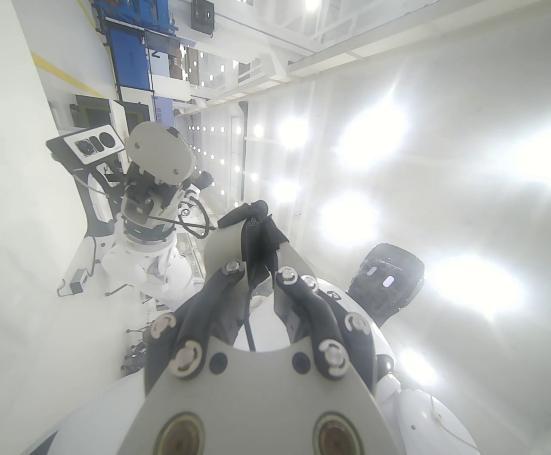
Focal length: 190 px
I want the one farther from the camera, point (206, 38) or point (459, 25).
point (206, 38)
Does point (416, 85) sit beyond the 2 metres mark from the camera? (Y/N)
Y
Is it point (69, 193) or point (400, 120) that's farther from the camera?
point (400, 120)
